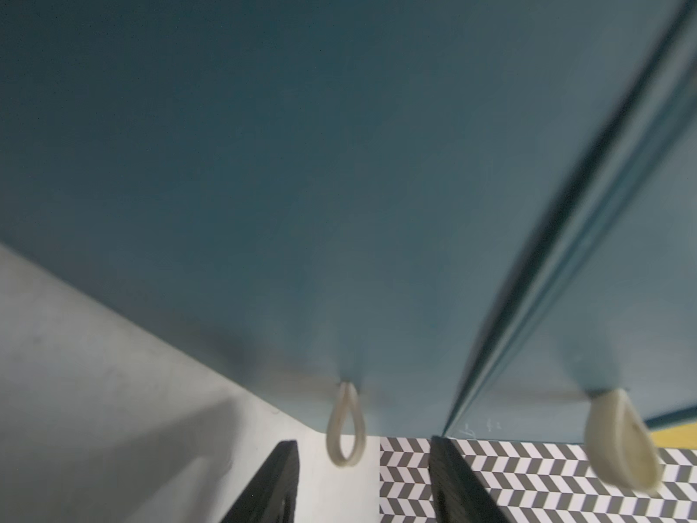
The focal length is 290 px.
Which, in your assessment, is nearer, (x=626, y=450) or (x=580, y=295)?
(x=580, y=295)

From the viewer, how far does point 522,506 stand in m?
0.499

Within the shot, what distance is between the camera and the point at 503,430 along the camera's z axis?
136 mm

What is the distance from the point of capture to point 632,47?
0.033 m

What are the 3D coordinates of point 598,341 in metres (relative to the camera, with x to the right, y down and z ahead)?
(0.055, 0.017, 0.066)

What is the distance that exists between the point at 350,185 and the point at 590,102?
1.14 inches

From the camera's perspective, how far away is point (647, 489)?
0.077 meters

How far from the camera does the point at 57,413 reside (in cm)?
5.1

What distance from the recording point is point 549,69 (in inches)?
1.31

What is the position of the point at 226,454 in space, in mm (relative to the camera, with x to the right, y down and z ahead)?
(-45, 67, 104)

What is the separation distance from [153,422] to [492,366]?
0.297 ft

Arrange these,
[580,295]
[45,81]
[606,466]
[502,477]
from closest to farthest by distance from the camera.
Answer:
1. [45,81]
2. [580,295]
3. [606,466]
4. [502,477]

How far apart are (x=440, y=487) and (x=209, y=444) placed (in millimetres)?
73

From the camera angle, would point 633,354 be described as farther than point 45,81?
Yes

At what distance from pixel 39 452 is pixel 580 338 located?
0.353 feet

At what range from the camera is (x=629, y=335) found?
0.207 feet

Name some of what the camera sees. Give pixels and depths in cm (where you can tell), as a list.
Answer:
- wider pale tab handle (620, 444): 8.1 cm
- pale loop handle (345, 426)

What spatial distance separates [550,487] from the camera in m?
0.503
